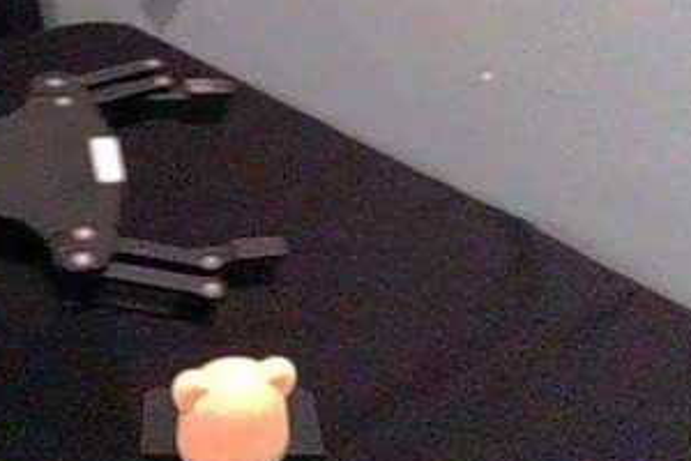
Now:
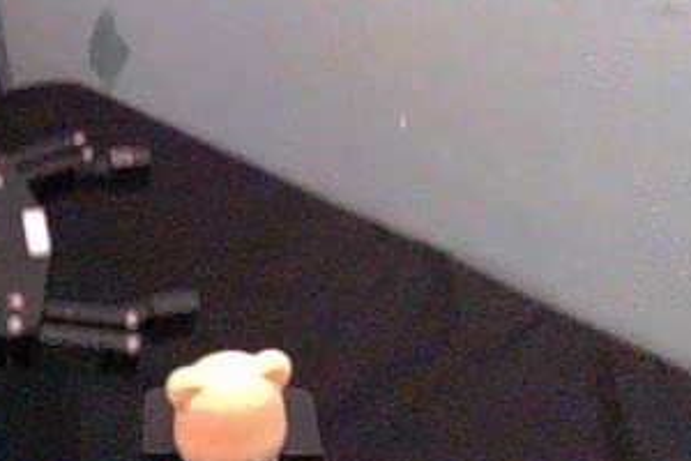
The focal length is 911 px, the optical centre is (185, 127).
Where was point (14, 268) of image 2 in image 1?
[82, 198]
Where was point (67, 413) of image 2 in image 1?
[114, 361]
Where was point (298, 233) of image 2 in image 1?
[360, 190]
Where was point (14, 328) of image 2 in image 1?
[81, 263]
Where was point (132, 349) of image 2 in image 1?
[211, 292]
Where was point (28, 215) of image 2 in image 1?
[98, 142]
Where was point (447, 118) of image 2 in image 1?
[535, 74]
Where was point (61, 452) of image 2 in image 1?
[106, 402]
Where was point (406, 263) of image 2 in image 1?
[477, 228]
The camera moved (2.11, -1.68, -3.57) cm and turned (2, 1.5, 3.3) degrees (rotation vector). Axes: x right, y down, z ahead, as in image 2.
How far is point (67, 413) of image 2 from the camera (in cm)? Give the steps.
Match in image 1: (114, 361)
Lens distortion: small
Without the rotation = (114, 361) rotated by (-2, -1.5, -3.3) degrees = (104, 400)
Shift in x = 104 - 67 = 37 px
Pixels from centre = 104 - 185 = -81 px
Depth = (focal length * move right - pixels from centre * move ahead) / shift = (911 * 2.11 - (-81) * (-3.57)) / 37 = (1922.21 - 289.17) / 37 = 1633.04 / 37 = 44.1 cm
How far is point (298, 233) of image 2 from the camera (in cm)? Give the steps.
Match in image 1: (360, 190)
Lens distortion: small
Without the rotation = (360, 190) rotated by (-2, -1.5, -3.3) degrees = (340, 212)
Shift in x = 340 - 298 = 42 px
Pixels from centre = 340 - 185 = 155 px
Depth = (focal length * move right - pixels from centre * move ahead) / shift = (911 * 2.11 - 155 * (-3.57)) / 42 = (1922.21 - (-553.35)) / 42 = 2475.56 / 42 = 58.9 cm
